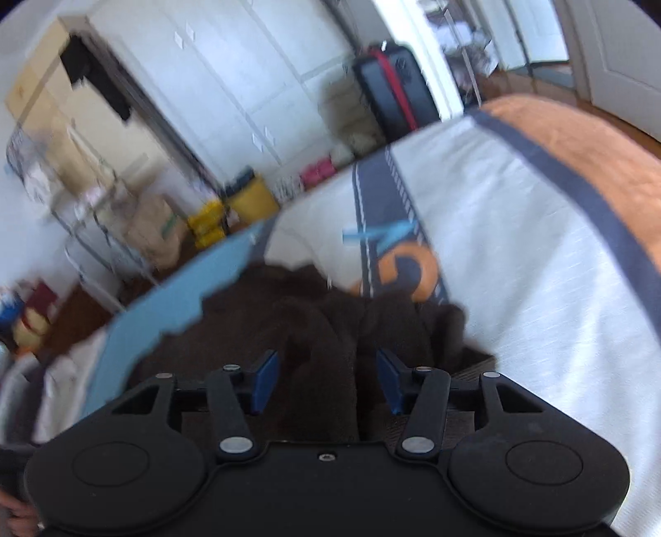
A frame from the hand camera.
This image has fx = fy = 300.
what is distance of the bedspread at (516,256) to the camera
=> 0.181 m.
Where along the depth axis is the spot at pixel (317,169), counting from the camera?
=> 1.647 m.
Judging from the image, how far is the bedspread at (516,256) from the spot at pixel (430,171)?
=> 0.163 m.
